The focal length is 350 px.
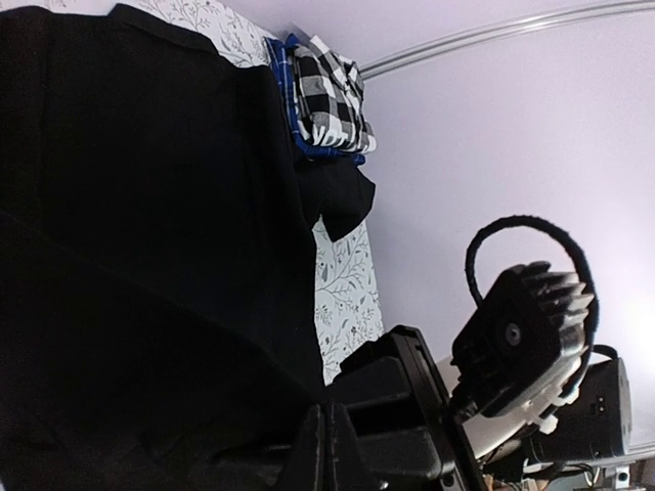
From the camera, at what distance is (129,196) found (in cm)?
28.3

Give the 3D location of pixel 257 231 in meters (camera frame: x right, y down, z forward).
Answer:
(-0.084, -0.011, 0.435)

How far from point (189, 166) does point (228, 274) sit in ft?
0.418

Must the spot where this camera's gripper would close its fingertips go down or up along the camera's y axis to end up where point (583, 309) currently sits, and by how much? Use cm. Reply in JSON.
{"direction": "up", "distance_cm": 3.2}

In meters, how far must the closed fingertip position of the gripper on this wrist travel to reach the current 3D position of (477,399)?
0.054

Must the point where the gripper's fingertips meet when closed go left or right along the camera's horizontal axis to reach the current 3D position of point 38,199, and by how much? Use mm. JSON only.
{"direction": "left", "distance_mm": 221}

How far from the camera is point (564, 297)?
8.5cm

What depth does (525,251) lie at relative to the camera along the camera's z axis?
0.649 m

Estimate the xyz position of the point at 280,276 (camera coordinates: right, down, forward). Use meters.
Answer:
(-0.057, 0.047, 0.455)

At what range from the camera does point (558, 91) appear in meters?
0.586

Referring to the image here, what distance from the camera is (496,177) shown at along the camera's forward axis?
2.211 feet

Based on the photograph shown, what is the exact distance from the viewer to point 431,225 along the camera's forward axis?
75.4 centimetres

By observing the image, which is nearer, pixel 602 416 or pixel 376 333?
pixel 602 416

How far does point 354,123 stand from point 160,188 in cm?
39.8

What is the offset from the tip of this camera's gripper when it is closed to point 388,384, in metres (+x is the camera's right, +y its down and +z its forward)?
(0.026, 0.007, 0.041)

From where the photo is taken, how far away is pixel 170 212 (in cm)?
32.2

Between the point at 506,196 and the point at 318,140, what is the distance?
42.0 cm

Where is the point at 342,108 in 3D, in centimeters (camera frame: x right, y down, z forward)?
(3.1, -22.8, 57.5)

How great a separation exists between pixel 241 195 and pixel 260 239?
0.061 meters

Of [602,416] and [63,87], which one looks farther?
[63,87]

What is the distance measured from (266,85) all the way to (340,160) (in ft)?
0.680

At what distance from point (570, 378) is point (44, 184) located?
340 mm

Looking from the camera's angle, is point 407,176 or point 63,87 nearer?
point 63,87

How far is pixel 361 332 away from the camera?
658mm

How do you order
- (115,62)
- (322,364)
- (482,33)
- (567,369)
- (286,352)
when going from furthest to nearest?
1. (482,33)
2. (322,364)
3. (286,352)
4. (115,62)
5. (567,369)

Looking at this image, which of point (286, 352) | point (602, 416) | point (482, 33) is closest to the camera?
point (602, 416)

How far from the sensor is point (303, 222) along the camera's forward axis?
1.506 feet
